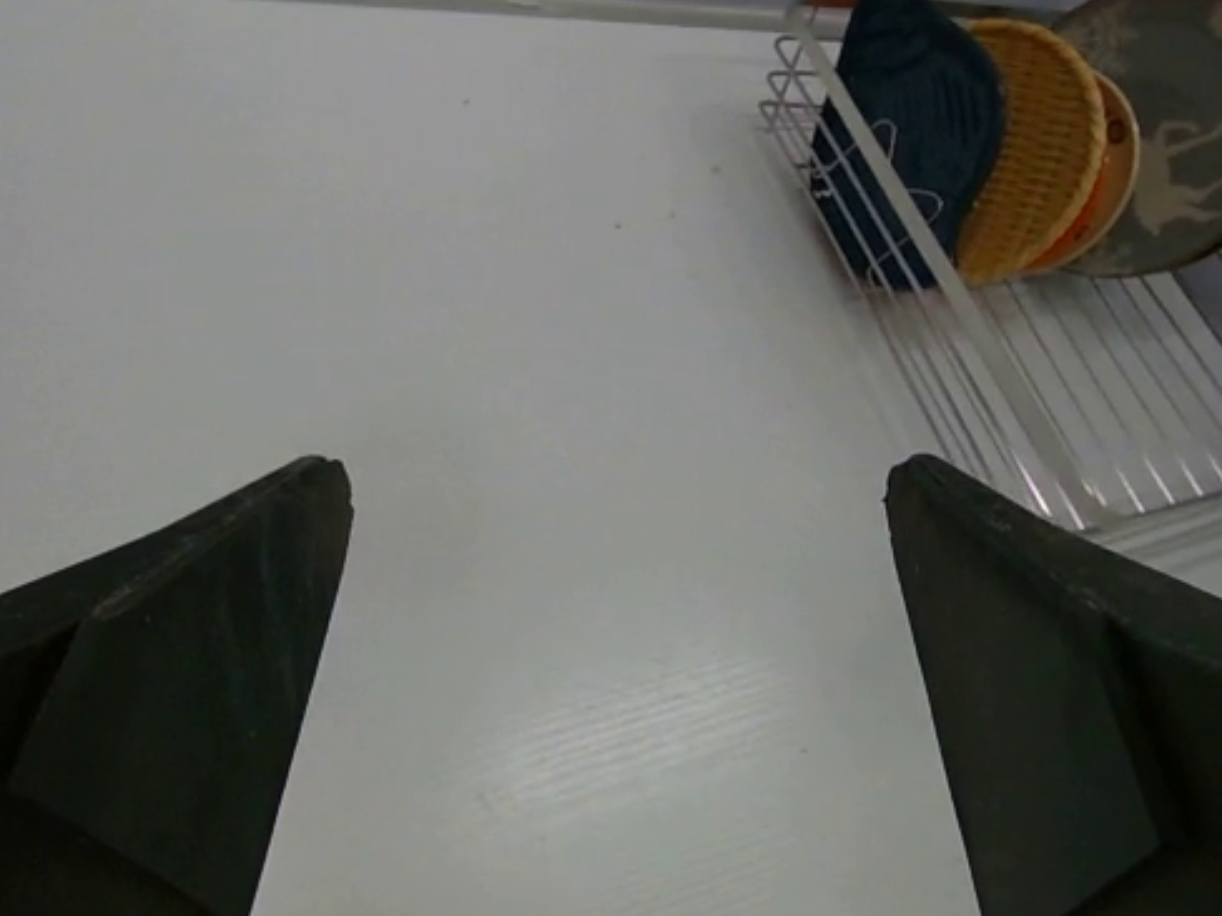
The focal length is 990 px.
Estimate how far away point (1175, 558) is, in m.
0.639
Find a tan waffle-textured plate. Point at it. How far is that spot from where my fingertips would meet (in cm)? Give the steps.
Where the fingertips would meet: at (618, 470), depth ≈ 14.9 cm
Tan waffle-textured plate: at (1042, 179), depth ≈ 60.1 cm
Forward = object depth - fingertip depth = 60.1 - 14.9 = 45.2 cm
Right of the fingertips ≈ 24.3 cm
Down from the fingertips ≈ -12.9 cm
Straight-line distance = √(forward² + right² + down²) = √(45.2² + 24.3² + (-12.9)²) = 52.9 cm
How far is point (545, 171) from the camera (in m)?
0.628
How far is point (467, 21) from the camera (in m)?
0.684
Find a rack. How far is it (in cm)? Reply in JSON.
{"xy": [1110, 400], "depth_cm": 70.2}
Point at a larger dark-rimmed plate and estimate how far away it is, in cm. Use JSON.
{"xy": [1198, 48], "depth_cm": 67.0}
